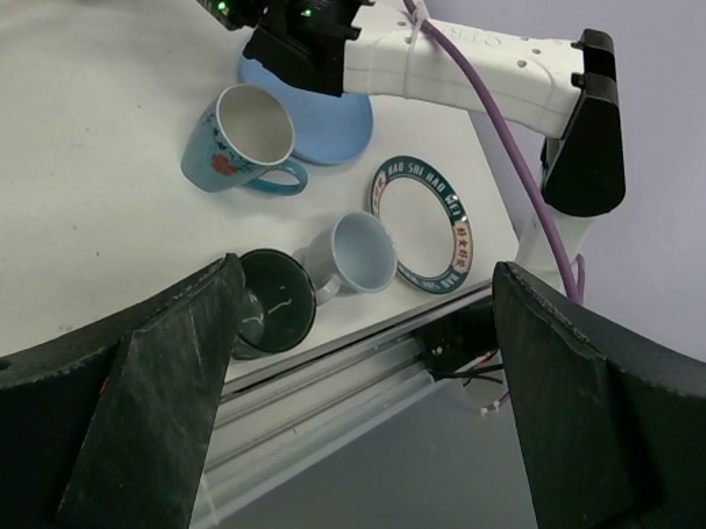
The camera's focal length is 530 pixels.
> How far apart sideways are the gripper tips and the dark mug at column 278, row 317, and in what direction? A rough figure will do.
97mm to the left
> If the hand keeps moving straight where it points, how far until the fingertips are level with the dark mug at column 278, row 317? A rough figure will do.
152mm
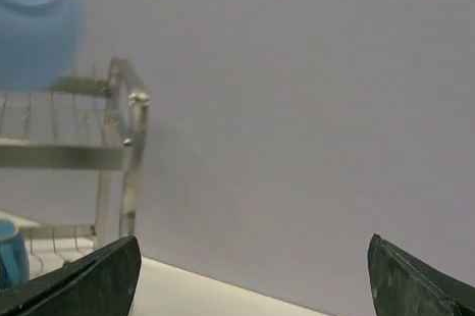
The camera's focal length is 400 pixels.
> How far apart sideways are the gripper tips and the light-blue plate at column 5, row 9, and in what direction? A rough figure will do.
135mm to the left
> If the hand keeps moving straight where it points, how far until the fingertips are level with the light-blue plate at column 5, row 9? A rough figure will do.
130mm
